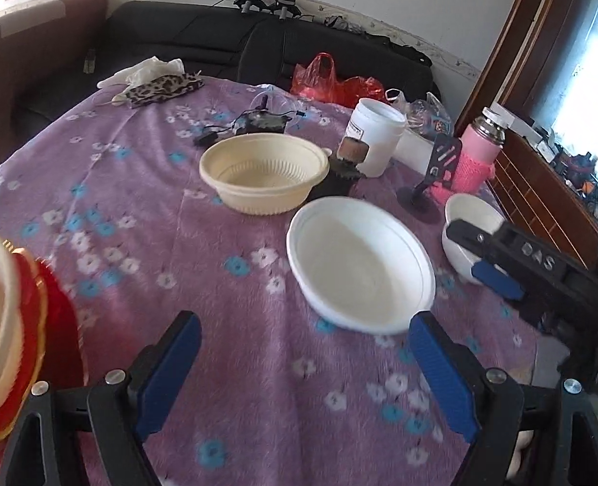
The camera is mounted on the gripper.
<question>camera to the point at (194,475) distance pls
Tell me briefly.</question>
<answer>The depth is 15.0 centimeters.</answer>
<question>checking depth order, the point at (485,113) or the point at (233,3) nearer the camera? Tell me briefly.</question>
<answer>Going with the point at (485,113).</answer>
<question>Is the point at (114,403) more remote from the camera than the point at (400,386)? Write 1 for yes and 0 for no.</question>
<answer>0</answer>
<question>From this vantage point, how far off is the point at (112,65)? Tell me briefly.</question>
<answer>It's 109.4 centimeters away.</answer>
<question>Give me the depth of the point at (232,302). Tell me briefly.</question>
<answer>Somewhere near 25.8 centimeters.</answer>
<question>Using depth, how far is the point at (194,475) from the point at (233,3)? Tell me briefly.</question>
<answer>174.0 centimeters or so.</answer>
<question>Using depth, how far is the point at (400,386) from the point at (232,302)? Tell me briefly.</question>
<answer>~17.1 centimeters</answer>
